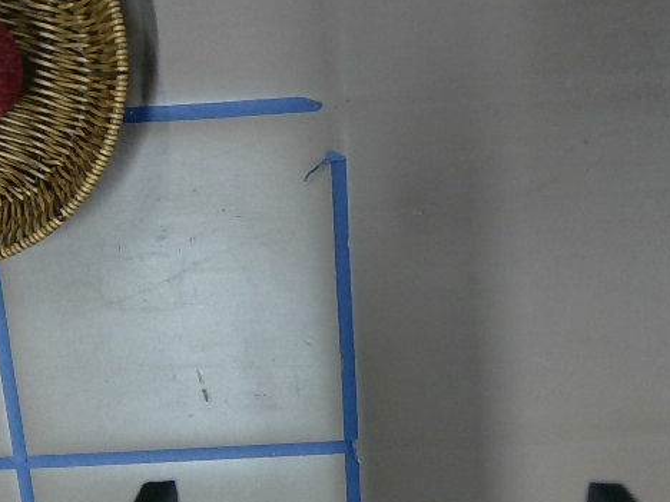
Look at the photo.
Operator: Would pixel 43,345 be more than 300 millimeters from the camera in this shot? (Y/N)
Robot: Y
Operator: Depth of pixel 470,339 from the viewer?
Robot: 459 millimeters
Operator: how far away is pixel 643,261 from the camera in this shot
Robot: 449 millimeters
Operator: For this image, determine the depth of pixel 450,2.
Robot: 418 millimeters
